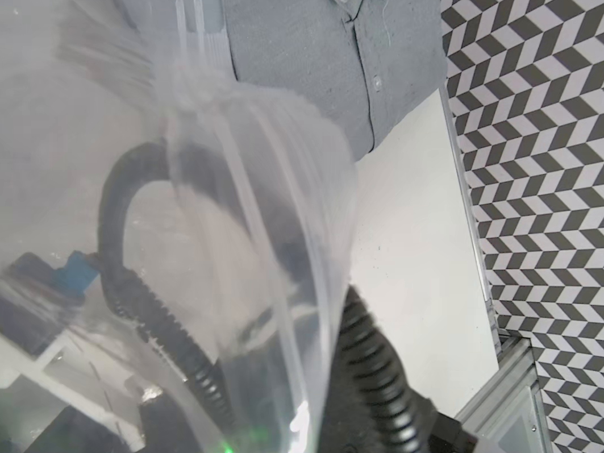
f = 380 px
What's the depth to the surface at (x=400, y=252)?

It's roughly 520 mm from the lens.

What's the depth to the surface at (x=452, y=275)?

It's roughly 595 mm from the lens.

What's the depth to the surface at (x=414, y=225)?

It's roughly 543 mm from the lens.

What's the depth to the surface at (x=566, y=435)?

It's roughly 703 mm from the lens.

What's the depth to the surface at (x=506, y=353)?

It's roughly 669 mm from the lens.

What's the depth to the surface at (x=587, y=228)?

It's roughly 549 mm from the lens.

